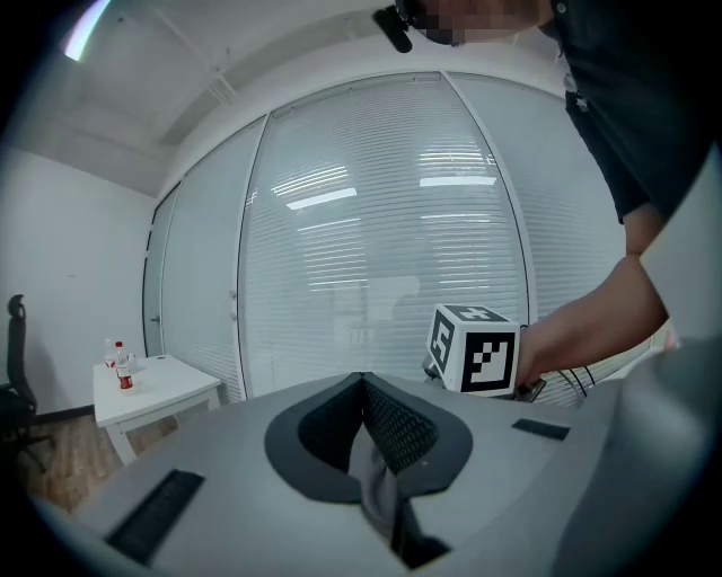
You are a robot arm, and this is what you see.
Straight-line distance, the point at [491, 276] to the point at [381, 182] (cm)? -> 48.3 centimetres
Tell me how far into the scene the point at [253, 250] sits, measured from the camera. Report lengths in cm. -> 65.6 centimetres
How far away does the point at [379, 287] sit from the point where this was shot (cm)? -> 52.8 centimetres
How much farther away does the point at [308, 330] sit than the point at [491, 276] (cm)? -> 13.1 centimetres
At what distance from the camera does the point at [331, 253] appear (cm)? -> 57.2 centimetres
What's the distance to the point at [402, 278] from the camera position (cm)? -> 51.4 centimetres
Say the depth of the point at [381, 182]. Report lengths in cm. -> 54.4 centimetres
